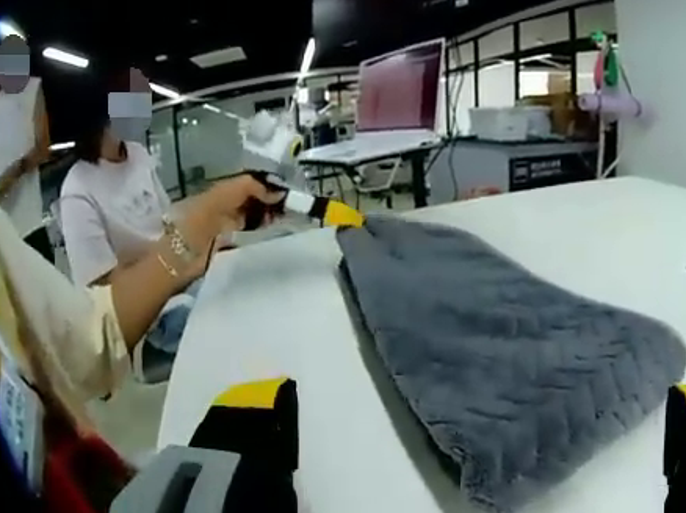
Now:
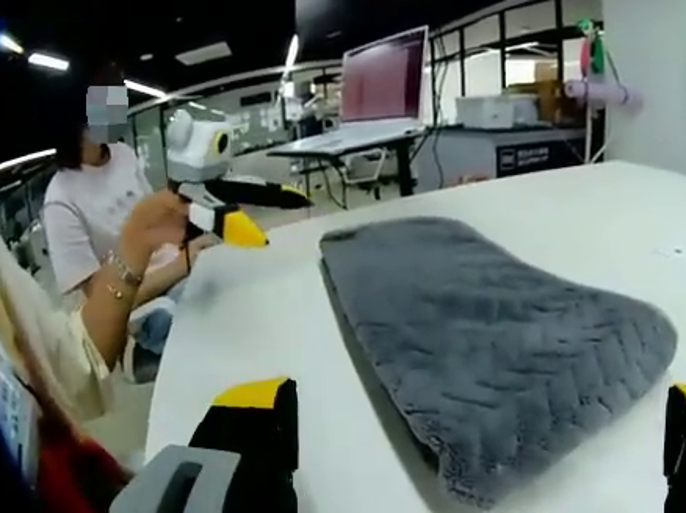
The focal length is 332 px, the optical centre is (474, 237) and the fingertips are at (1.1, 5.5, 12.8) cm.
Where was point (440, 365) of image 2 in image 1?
[461, 378]
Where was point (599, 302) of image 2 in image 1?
[613, 320]
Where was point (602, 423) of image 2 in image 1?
[616, 436]
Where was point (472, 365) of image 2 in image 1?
[492, 379]
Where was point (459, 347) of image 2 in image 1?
[480, 362]
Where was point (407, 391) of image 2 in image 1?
[429, 402]
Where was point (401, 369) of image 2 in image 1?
[422, 380]
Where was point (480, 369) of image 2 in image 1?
[500, 384]
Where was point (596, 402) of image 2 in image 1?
[611, 417]
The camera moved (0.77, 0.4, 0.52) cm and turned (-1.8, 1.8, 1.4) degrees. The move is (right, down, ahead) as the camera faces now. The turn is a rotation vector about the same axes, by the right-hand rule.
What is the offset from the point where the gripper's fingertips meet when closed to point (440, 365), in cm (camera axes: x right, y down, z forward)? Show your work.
Match in image 1: (461, 378)
Lens distortion: too large to triangulate
Depth ≈ 17.0 cm
Right of the camera ≈ -1.8 cm
Down from the camera ≈ 7.0 cm
From the fingertips = (right, down, depth) - fingertips = (-1.8, 7.0, 17.0) - (1.1, 5.5, 12.8) = (-2.9, 1.5, 4.2) cm
Between the fingers? no
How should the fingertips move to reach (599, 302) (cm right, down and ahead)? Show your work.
Match in image 1: (613, 320)
Lens distortion: too large to triangulate
Depth ≈ 21.9 cm
Right of the camera ≈ 8.8 cm
Down from the camera ≈ 4.6 cm
From the fingertips = (right, down, depth) - fingertips = (8.8, 4.6, 21.9) - (1.1, 5.5, 12.8) = (7.7, -0.9, 9.1) cm
Between the fingers? no
